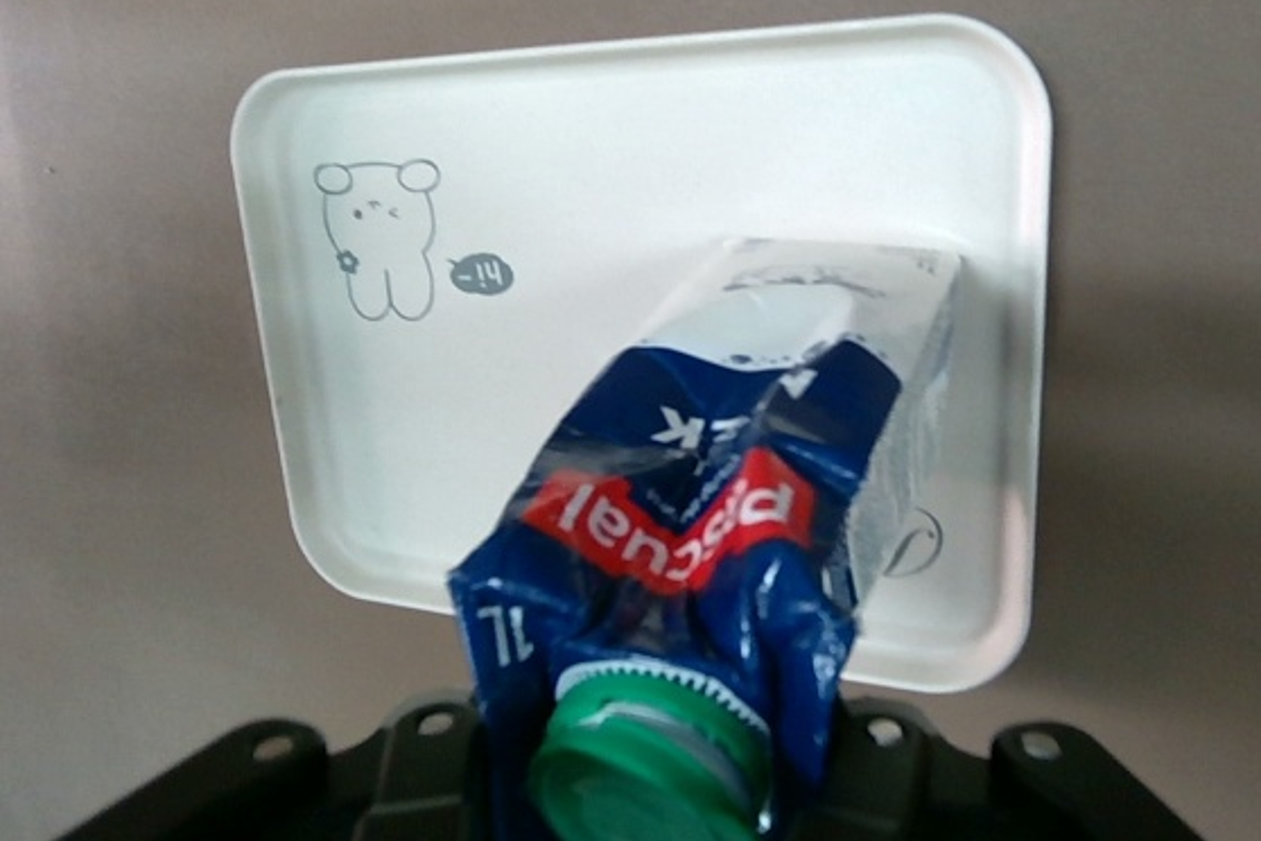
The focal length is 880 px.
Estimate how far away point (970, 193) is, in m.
0.27
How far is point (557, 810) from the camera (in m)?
0.10
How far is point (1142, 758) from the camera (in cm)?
29.1
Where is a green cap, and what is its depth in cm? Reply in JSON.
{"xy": [649, 776], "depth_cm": 9.3}
